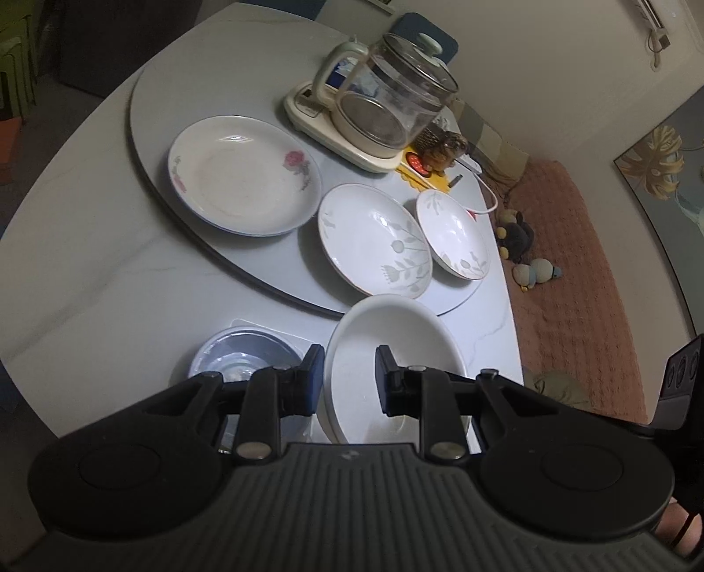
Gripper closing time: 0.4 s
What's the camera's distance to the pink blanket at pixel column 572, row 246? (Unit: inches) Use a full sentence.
The distance between the lens and the pink blanket at pixel column 572, row 246 is 58.6 inches.
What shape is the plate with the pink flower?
Round
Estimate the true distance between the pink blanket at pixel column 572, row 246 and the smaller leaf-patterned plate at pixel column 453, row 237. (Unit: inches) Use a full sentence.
Going straight from the pink blanket at pixel column 572, row 246 to the smaller leaf-patterned plate at pixel column 453, row 237 covers 52.7 inches.
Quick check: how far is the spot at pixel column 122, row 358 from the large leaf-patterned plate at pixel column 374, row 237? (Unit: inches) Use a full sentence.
The vector from the spot at pixel column 122, row 358 to the large leaf-patterned plate at pixel column 374, row 237 has a length of 14.3 inches.
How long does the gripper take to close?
0.4 s
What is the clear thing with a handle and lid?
A glass kettle
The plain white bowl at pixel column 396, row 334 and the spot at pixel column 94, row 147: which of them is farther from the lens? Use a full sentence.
Of the pair the plain white bowl at pixel column 396, row 334 and the spot at pixel column 94, row 147, the one farther out is the spot at pixel column 94, row 147.
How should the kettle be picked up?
By its handle, keeping it upright
